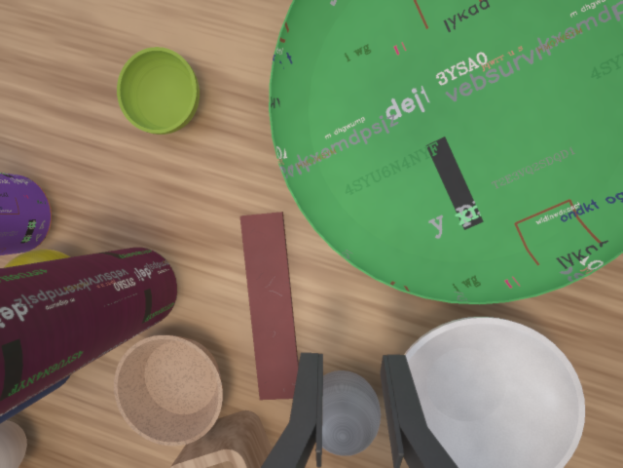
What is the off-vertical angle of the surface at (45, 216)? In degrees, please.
0 degrees.
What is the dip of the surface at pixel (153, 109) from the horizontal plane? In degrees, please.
0 degrees.
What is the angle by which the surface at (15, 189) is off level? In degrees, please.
90 degrees.
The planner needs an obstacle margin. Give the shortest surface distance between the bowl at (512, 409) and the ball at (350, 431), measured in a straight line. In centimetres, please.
0.5cm.
